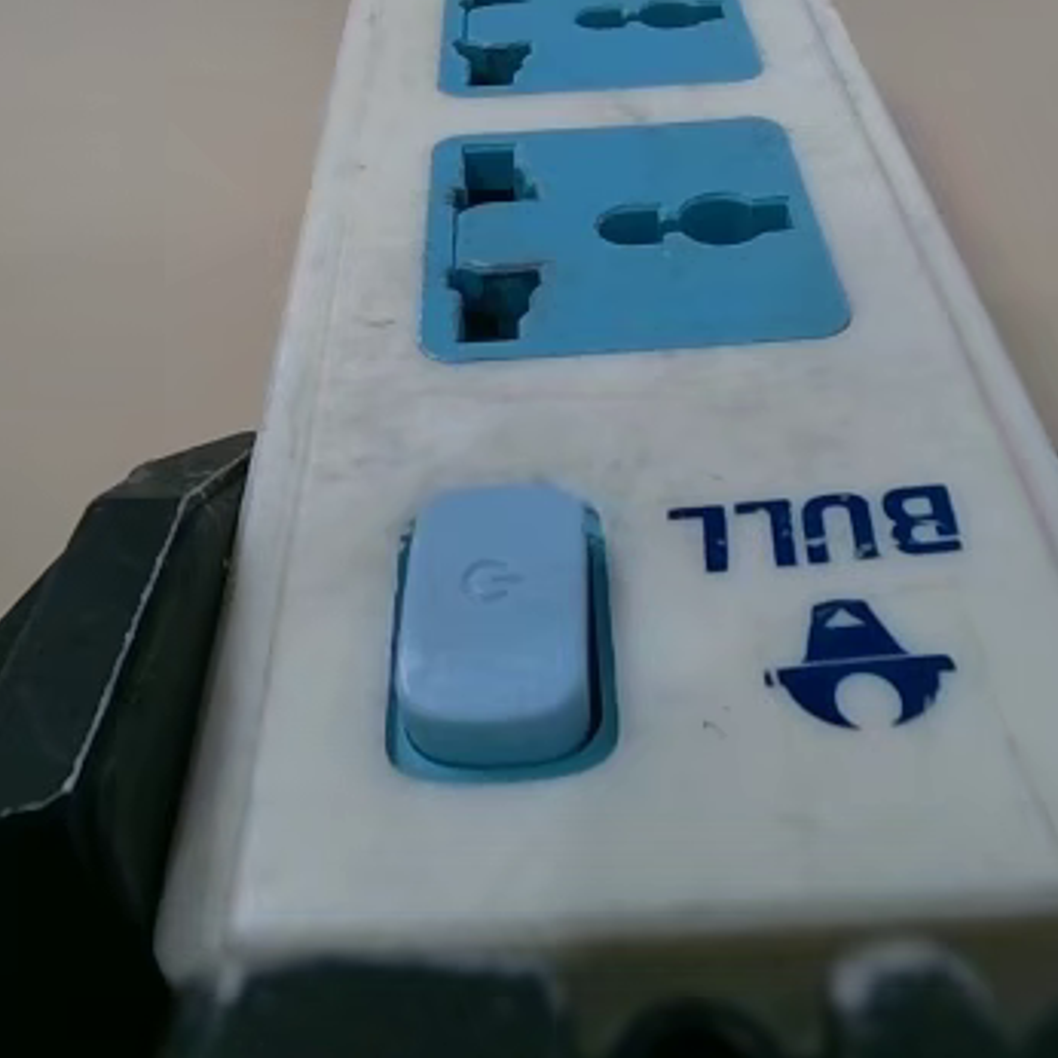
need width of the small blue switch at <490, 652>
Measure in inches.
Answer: 0.4 in.
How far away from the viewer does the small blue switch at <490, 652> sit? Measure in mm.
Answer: 66 mm.
